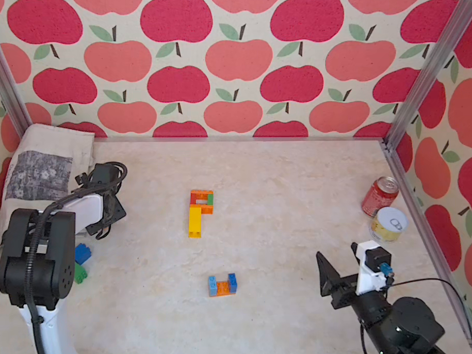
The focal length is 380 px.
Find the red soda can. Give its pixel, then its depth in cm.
(383, 192), 96.5 cm
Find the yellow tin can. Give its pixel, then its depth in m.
(387, 224), 0.962 m
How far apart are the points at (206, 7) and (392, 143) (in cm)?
77.0
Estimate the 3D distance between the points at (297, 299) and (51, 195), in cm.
68.8
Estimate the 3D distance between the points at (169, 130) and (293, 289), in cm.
64.0
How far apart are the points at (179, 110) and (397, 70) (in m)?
0.65
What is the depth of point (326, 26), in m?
1.00
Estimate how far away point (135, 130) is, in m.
1.27
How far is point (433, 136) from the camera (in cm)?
106.4
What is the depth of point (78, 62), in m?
1.07
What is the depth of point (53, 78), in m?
1.11
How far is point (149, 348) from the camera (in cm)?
83.3
